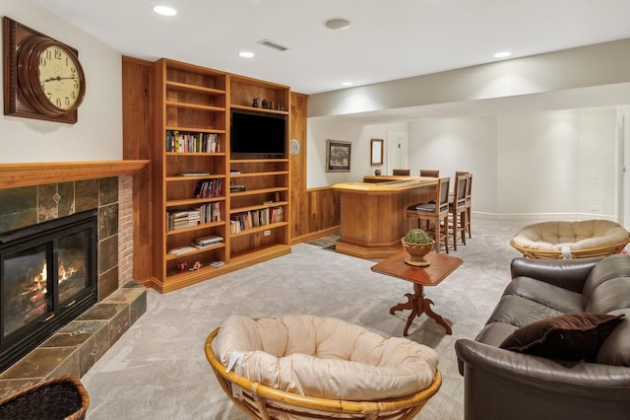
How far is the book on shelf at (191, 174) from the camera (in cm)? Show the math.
Endpoints: (177, 174), (210, 174)
Actual size ≈ 38.1 cm
Size in the image = 210 − 177 = 33 px
Focal length ≈ 350 px
Depth = focal length × actual size ÷ size in the image = 350 × 38.1 ÷ 33 = 404.1 cm
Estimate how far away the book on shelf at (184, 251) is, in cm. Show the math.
Endpoints: (168, 254), (196, 248)
Actual size ≈ 32.9 cm
Size in the image = √((196 − 168)² + (254 − 248)²) = 29 px
Depth = focal length × actual size ÷ size in the image = 350 × 32.9 ÷ 29 = 397.1 cm
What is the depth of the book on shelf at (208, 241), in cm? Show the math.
Endpoints: (194, 244), (222, 237)
Actual size ≈ 35.9 cm
Size in the image = √((222 − 194)² + (244 − 237)²) = 29 px
Depth = focal length × actual size ÷ size in the image = 350 × 35.9 ÷ 29 = 433.3 cm
